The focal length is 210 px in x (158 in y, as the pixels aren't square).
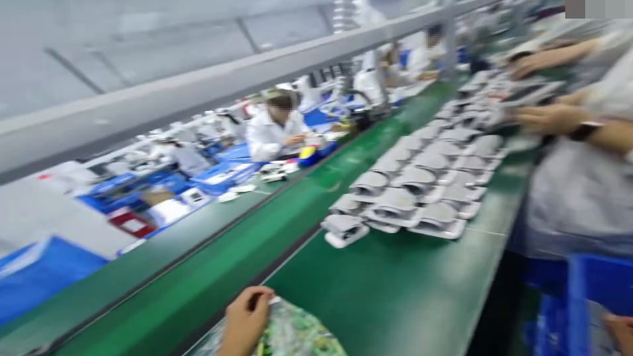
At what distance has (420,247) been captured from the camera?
0.452 metres

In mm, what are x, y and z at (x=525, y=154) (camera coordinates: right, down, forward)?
(594, -81, 658)

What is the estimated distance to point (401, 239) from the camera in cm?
45.8

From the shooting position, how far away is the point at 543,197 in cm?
61.9

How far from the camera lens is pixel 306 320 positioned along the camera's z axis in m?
0.311

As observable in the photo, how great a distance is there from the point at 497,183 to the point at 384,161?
0.879 feet

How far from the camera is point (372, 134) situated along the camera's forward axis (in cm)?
143.3

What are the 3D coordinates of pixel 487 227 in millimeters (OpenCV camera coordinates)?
(333, 130, 414)

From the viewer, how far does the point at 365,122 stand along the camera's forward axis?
1.432 metres

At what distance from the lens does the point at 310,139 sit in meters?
1.136

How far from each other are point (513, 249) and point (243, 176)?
140.8cm

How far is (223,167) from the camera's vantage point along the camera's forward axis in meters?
2.029

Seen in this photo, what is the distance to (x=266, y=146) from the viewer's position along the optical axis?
1415 mm

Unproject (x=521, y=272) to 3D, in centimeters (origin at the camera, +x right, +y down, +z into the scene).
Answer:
(79.1, 48.8, 78.5)
